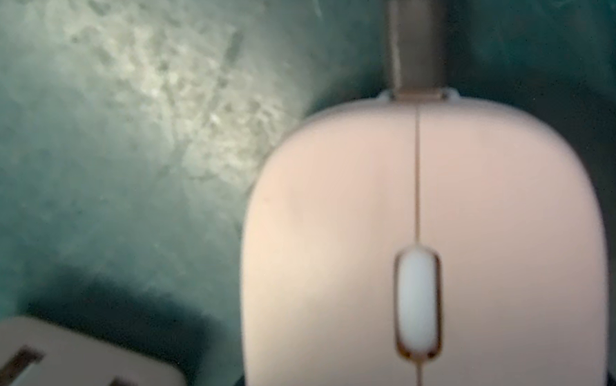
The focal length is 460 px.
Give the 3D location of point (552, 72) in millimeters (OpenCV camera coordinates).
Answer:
(40, -18, 68)

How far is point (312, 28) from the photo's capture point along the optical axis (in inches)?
2.95

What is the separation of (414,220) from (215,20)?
0.145 ft

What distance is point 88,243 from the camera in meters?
0.10

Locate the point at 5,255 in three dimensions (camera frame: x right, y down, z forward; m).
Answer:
(-0.057, 0.010, 0.110)

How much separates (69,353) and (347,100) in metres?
0.07

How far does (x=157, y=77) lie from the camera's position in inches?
3.36

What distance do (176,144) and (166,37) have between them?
18 millimetres

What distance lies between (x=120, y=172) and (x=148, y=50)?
2.3cm

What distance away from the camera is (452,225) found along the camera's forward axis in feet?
0.21

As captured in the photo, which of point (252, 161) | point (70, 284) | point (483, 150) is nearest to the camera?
point (483, 150)

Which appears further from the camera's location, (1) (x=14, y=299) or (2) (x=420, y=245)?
(1) (x=14, y=299)

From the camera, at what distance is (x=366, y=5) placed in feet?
0.23

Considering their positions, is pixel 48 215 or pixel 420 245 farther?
pixel 48 215

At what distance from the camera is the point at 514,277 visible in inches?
2.54

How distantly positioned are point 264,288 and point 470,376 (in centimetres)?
3.3

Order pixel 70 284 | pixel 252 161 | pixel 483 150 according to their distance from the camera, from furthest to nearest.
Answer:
1. pixel 70 284
2. pixel 252 161
3. pixel 483 150

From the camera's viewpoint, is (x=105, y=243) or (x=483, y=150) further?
(x=105, y=243)

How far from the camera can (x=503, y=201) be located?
2.47 inches

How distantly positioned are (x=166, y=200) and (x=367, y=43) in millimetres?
48

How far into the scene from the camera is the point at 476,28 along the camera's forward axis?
2.69 inches

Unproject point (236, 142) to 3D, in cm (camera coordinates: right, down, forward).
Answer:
(-1.2, -0.9, 8.7)

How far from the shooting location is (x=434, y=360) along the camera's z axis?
2.72 inches
